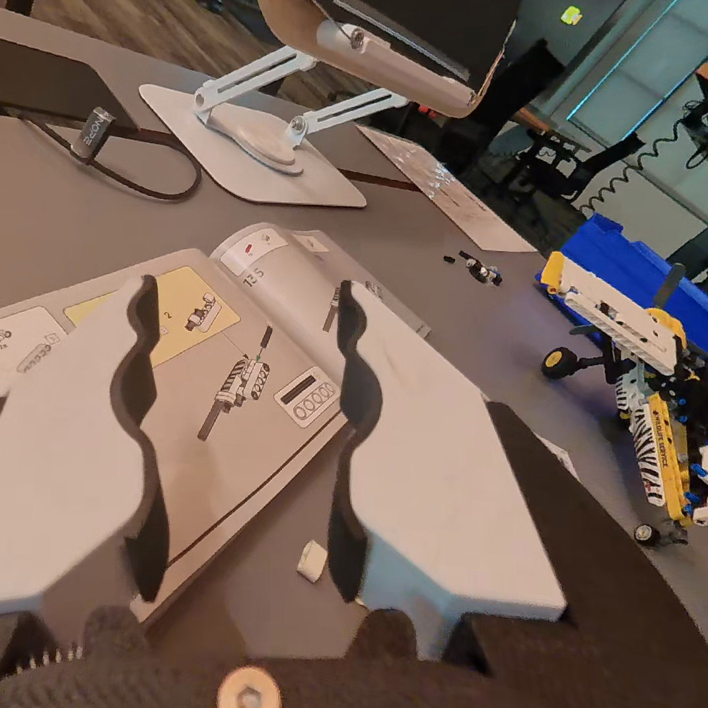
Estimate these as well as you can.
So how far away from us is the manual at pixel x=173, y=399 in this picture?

8.4 in

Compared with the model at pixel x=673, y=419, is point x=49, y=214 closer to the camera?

yes

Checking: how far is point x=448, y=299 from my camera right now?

21.1 in

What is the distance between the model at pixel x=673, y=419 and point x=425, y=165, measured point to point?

22.5 in

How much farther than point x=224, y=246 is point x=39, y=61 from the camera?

2.3 in

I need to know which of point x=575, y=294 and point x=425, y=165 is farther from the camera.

point x=425, y=165

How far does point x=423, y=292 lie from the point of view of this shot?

20.1 in

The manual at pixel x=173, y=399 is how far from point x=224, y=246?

5.1 in

